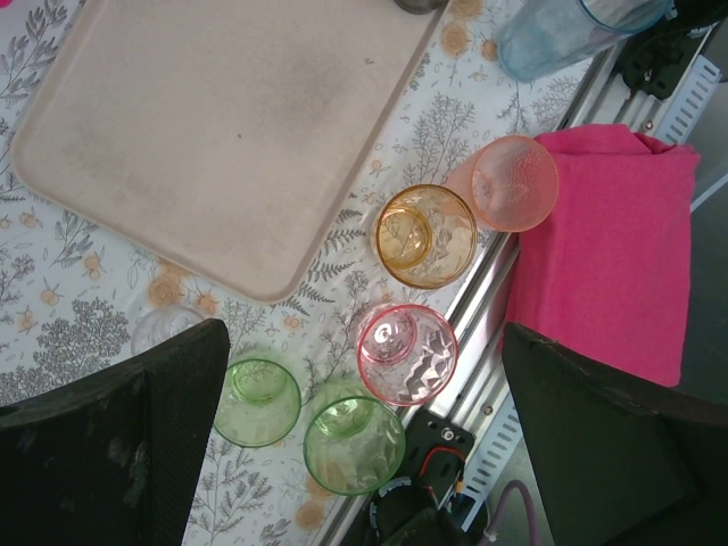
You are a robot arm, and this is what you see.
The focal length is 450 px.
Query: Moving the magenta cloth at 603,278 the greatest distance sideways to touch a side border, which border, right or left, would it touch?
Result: Left
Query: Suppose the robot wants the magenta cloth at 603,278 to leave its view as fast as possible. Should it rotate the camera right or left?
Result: Left
